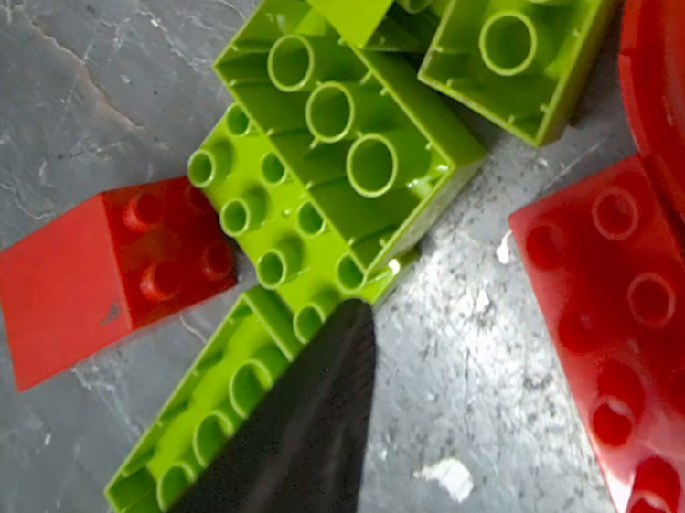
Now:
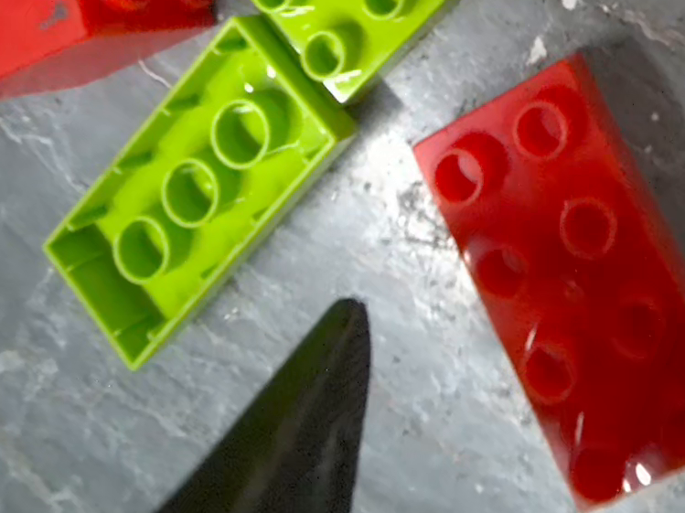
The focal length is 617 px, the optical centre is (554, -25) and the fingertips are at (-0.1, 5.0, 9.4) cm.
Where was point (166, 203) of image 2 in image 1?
[197, 448]
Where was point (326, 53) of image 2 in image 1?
[313, 319]
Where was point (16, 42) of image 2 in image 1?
[83, 338]
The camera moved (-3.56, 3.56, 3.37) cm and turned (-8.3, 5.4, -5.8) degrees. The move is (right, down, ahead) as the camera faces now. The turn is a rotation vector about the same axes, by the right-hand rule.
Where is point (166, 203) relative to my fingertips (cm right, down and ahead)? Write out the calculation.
Match in image 1: (197, 448)
Lens distortion: small, but non-square pixels can throw off triangulation
Estimated depth ~ 12.5 cm
Right of the camera ~ -7.8 cm
Down from the camera ~ 4.3 cm
Offset = (right, down, depth) - fingertips = (-7.8, 4.3, 12.5) - (-0.1, 5.0, 9.4) = (-7.7, -0.7, 3.1) cm
Is that point where the fingertips would close? no
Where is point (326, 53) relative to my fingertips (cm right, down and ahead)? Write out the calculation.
Match in image 1: (313, 319)
Lens distortion: small, but non-square pixels can throw off triangulation
Estimated depth ~ 12.1 cm
Right of the camera = (x - centre x) * depth / focal length = (326 - 554) * 12.1 / 617 = -4.5 cm
Down from the camera = (y - centre y) * depth / focal length = (53 - (-25)) * 12.1 / 617 = 1.5 cm
Offset = (right, down, depth) - fingertips = (-4.5, 1.5, 12.1) - (-0.1, 5.0, 9.4) = (-4.4, -3.5, 2.7) cm
Is that point where the fingertips would close? no
